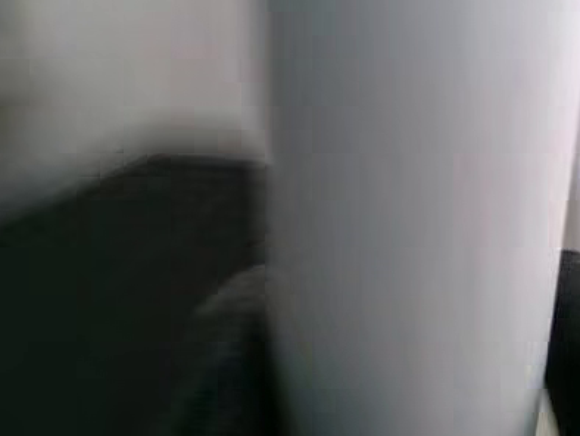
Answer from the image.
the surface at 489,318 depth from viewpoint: 5.9cm.
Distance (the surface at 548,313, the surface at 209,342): 3.9cm.
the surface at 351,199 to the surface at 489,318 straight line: 1.9cm.
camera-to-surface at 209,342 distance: 7.1cm.
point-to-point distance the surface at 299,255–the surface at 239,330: 1.5cm.
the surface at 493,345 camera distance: 6.0cm.
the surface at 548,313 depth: 6.5cm.
